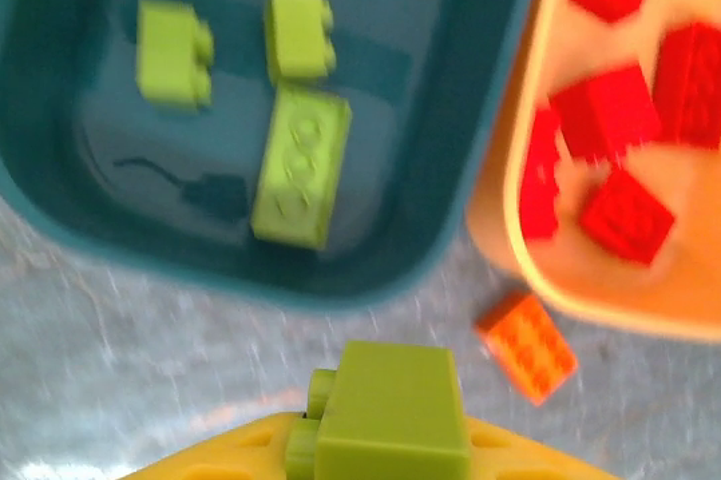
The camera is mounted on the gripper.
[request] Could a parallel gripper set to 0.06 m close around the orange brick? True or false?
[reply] true
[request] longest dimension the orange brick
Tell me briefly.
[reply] I'd say 0.052 m.
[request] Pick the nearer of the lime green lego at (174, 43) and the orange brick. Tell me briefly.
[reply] Closer: the lime green lego
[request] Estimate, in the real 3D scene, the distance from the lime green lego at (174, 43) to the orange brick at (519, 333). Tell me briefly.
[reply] About 0.200 m.
